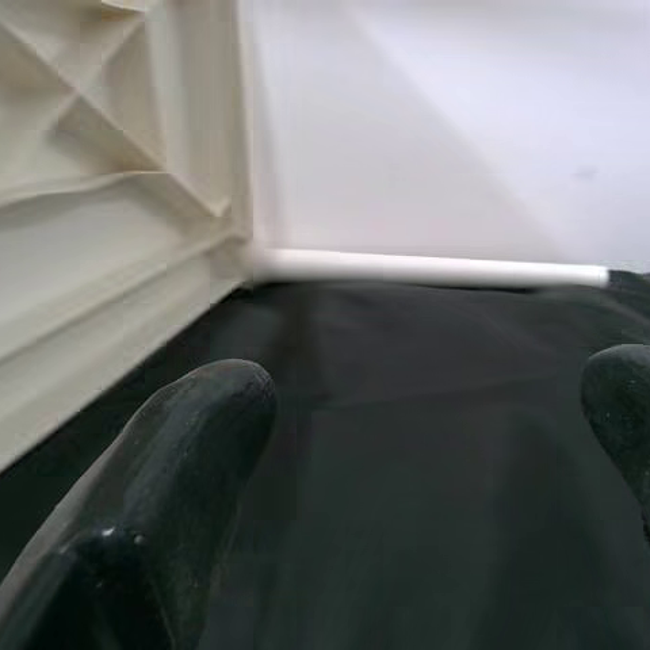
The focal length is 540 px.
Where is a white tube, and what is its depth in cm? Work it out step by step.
Location: (279, 264)
Endpoints: (256, 264), (608, 274)
Size in pixels = √((608 − 256)² + (274 − 264)²) = 352 px
Physical size ≈ 35.8 cm
Distance = focal length × physical size ÷ size in pixels = 540 × 35.8 ÷ 352 = 54.9 cm
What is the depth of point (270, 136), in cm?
56.9
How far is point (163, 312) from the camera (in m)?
0.444
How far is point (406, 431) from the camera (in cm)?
28.0
